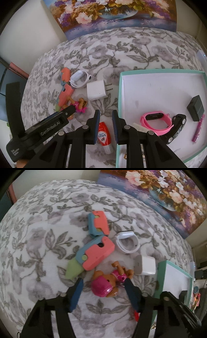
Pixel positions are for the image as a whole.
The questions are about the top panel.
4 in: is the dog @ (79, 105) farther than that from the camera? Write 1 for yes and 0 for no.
1
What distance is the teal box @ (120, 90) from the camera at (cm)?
15.3 cm
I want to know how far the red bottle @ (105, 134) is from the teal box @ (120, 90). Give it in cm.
9.5 cm
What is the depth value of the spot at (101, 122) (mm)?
161 mm
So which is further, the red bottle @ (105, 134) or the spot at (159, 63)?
The spot at (159, 63)
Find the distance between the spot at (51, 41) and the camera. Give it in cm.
42.0 cm
